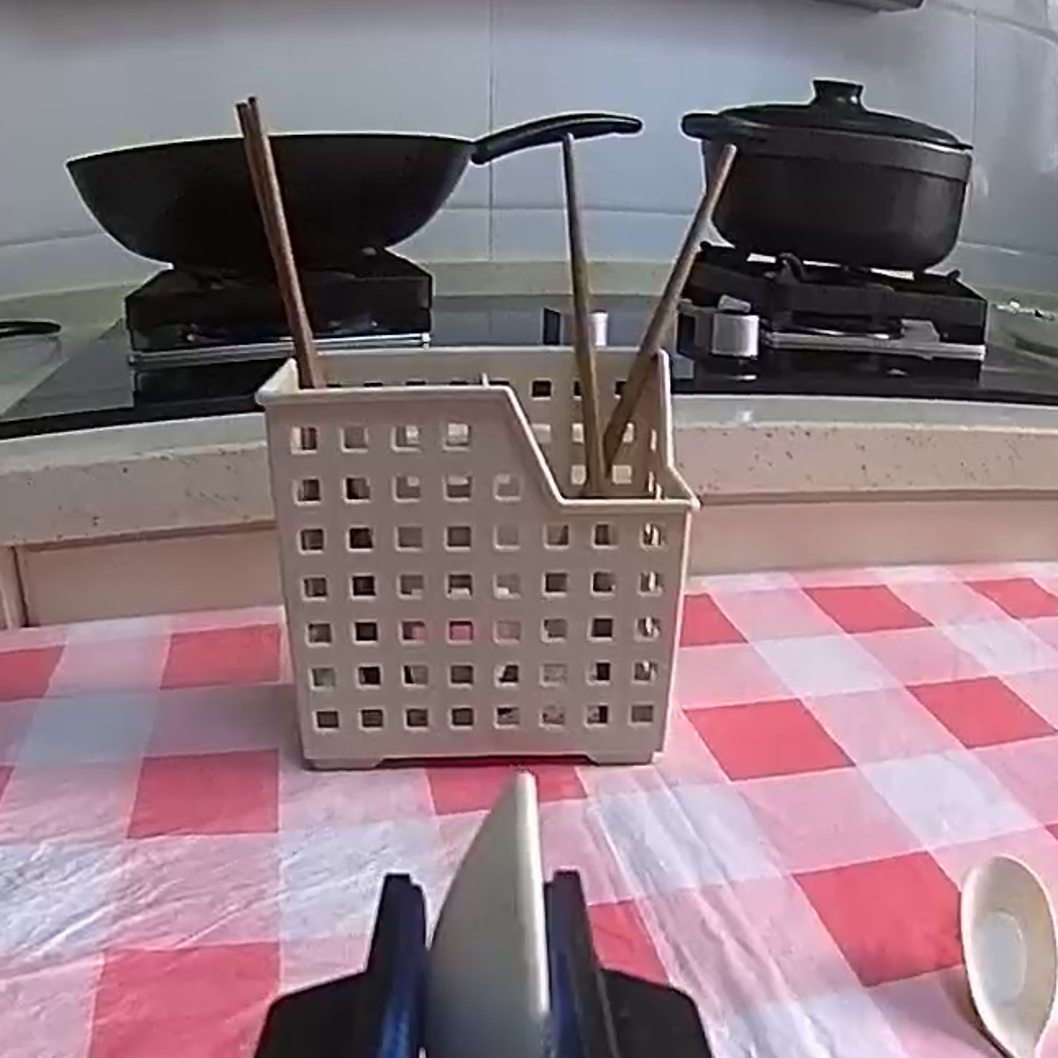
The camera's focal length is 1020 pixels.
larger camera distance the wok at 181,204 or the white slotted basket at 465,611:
wok
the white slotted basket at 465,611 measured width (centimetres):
14.2
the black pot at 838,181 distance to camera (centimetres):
67.5
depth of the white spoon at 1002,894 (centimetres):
28.7
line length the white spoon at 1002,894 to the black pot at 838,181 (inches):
23.3
